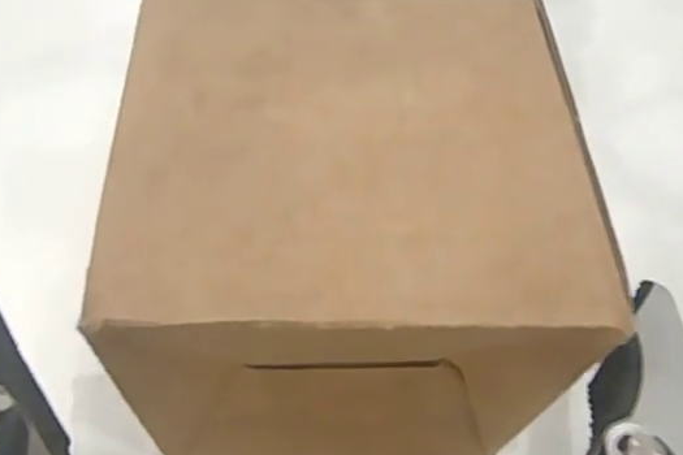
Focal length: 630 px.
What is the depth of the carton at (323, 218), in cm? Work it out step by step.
Real size: about 8.1 cm
Opposite edges: (93, 243), (600, 189)
Size in pixels = sqrt((600 - 93)^2 + (243 - 189)^2) = 510 px
Depth = focal length * real size / size in pixels = 630 * 8.1 / 510 = 10.0 cm
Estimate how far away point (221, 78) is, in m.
0.11
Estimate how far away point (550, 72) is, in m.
0.12
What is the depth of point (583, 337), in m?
0.09
